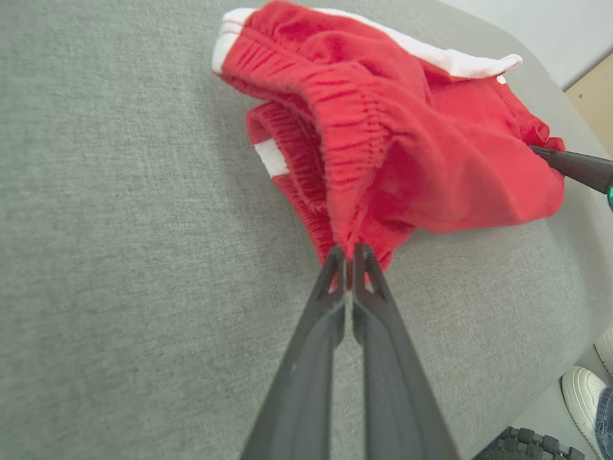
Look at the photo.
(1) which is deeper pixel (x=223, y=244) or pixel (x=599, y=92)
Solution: Pixel (x=599, y=92)
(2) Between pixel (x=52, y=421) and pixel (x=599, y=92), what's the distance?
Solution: About 1.591 m
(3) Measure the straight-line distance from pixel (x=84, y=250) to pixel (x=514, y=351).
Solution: About 0.216 m
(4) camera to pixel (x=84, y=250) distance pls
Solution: About 0.108 m
